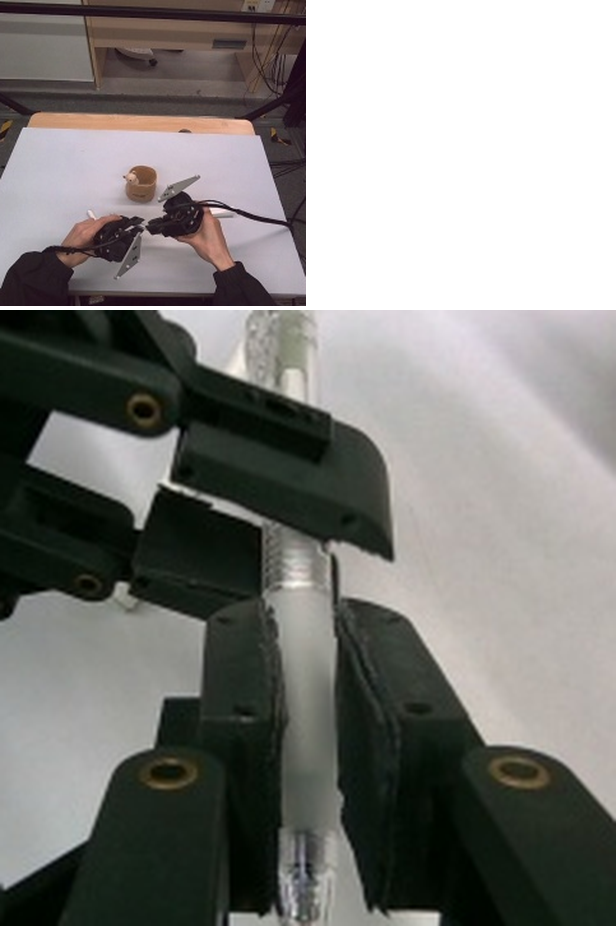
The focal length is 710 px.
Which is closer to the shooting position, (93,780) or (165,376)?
(165,376)

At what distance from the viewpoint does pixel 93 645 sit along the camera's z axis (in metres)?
0.21

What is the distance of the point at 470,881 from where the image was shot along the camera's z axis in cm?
7.1

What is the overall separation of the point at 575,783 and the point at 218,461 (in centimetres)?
6.8

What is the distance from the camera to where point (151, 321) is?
0.342 ft

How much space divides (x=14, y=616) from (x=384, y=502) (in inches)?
5.76

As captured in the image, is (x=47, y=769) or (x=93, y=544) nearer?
(x=93, y=544)

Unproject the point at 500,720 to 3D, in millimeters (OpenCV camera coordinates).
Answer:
(48, 26, 186)

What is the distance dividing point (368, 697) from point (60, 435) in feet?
0.67

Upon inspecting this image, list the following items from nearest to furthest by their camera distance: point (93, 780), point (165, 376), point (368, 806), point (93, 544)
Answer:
1. point (368, 806)
2. point (165, 376)
3. point (93, 544)
4. point (93, 780)

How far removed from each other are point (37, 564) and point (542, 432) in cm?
15.2

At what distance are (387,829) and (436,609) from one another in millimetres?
130

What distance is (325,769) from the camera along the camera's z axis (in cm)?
8.8

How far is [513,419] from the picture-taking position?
0.22 metres

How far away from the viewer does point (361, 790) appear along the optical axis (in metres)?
0.08

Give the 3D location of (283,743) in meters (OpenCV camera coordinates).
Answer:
(-0.003, 0.016, 0.089)

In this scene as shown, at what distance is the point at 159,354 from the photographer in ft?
0.35

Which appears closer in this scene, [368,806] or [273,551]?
[368,806]

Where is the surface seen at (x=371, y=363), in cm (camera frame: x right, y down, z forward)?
(2.0, -8.3, 23.3)

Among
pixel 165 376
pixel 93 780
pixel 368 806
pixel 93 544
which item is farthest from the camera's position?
pixel 93 780

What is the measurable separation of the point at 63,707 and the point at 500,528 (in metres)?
0.14

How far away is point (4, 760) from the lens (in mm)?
203

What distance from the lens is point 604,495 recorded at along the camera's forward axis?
0.20 metres
